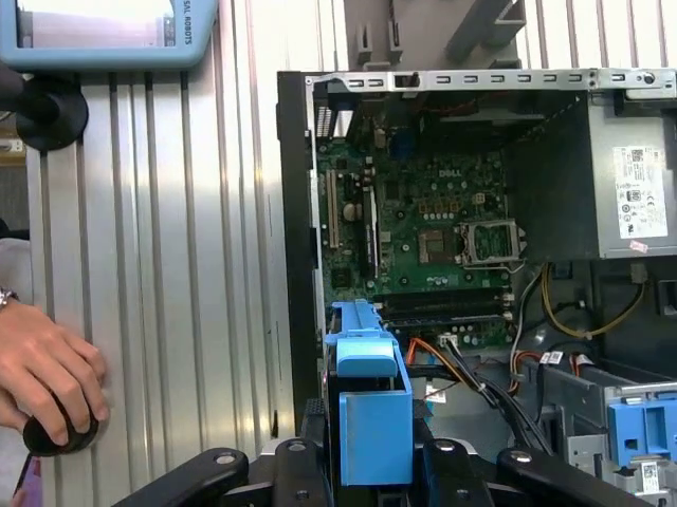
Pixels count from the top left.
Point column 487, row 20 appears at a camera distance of 0.43 meters.
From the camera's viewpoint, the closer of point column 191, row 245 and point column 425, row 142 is point column 425, row 142.
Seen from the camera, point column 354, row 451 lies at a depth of 0.12 meters.
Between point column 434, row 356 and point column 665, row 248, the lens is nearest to point column 665, row 248.
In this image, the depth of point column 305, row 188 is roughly 0.31 meters.
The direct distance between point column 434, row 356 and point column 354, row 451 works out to 0.33 meters.
